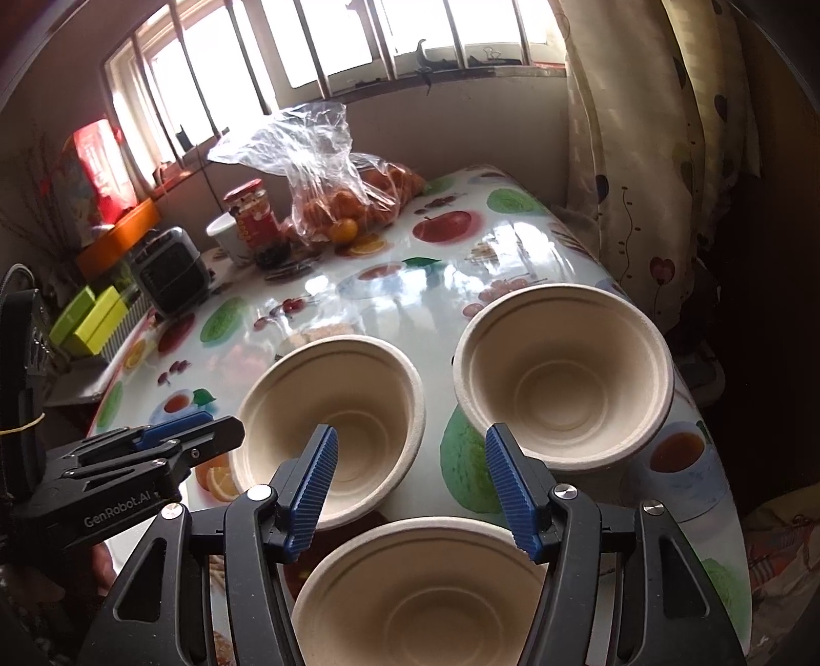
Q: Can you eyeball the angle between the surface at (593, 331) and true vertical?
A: about 29 degrees
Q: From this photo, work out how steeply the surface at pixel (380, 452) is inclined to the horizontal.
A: about 11 degrees
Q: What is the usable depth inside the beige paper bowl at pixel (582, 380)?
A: about 5.0 centimeters
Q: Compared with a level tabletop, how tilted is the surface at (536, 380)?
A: about 10 degrees
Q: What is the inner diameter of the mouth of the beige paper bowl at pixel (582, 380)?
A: about 11.8 centimeters
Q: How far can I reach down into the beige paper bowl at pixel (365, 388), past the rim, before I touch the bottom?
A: about 4.8 centimeters
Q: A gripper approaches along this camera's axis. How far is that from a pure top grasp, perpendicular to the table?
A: about 47 degrees
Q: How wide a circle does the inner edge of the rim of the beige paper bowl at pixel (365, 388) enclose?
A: about 11.7 centimeters
